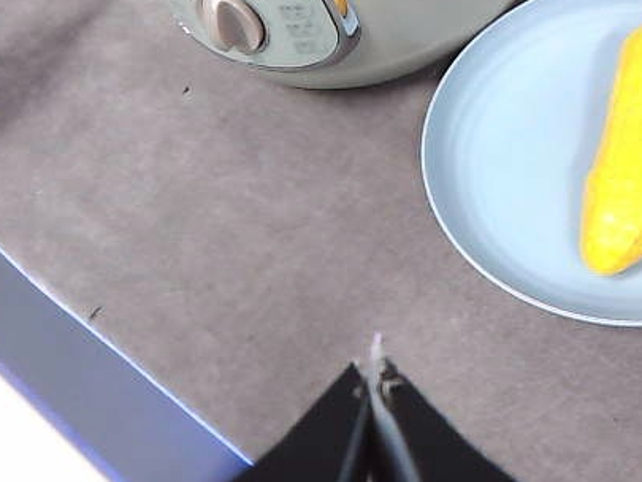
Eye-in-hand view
Of point x=341, y=103 and point x=612, y=273, the more remote from the camera is point x=341, y=103.
Of point x=511, y=435 and point x=324, y=219, the more remote from the camera is point x=324, y=219.
The estimated depth of point x=454, y=114 from the camera is 38 cm.
The distance between the camera and point x=468, y=160 comes out to 38 cm.
From the viewpoint of this photo, point x=305, y=202 is 41 cm away.
